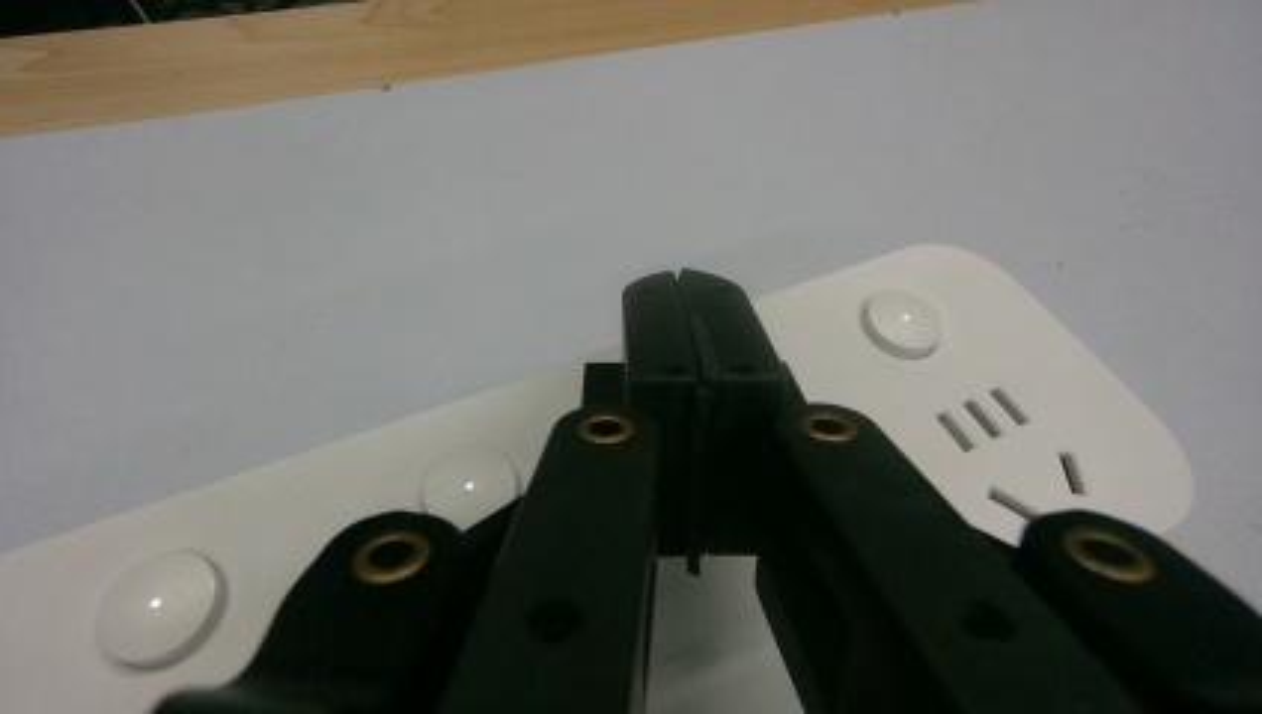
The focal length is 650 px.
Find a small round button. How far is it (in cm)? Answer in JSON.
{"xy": [900, 319], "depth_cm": 12.1}
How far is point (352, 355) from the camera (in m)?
0.150
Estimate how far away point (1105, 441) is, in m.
0.110
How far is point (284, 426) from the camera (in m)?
0.138
